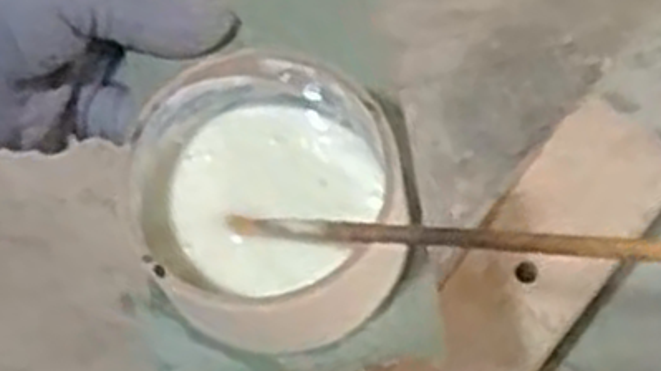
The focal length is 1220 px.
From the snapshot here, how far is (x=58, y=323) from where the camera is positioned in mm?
1343

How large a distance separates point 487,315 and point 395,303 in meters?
0.107

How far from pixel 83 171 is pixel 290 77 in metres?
1.029

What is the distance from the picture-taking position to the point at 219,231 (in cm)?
38.3

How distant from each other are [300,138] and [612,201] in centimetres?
15.9

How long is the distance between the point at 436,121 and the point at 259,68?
1.111 m

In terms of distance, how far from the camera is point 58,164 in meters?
1.365

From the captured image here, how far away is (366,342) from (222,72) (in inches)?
3.77

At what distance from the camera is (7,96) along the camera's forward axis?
415 mm

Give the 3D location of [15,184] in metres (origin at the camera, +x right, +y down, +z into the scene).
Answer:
(-0.357, -0.001, 1.381)

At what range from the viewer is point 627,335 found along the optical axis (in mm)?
513

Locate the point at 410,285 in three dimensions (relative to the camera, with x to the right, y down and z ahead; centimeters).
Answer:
(2.5, 3.2, 38.5)

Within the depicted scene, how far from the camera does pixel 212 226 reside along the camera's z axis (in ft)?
1.258

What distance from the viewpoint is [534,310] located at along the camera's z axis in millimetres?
477

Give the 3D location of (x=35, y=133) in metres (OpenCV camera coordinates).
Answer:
(-0.103, -0.018, 0.429)

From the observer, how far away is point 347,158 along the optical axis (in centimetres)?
39.2

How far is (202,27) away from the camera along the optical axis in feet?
1.407

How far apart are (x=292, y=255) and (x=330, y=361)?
0.117 ft
